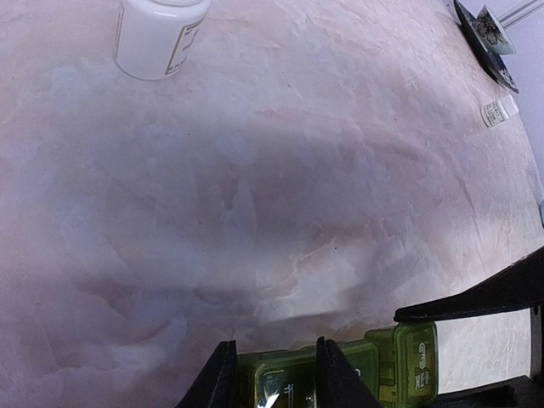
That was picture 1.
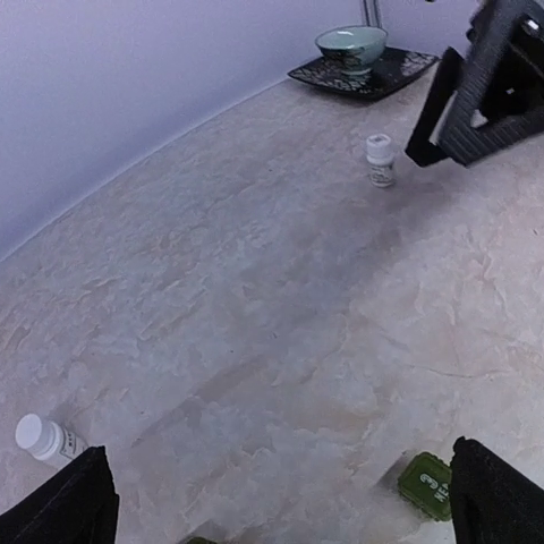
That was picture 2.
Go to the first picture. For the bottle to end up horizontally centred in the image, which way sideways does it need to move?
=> Right.
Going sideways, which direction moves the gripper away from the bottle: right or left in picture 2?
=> Right.
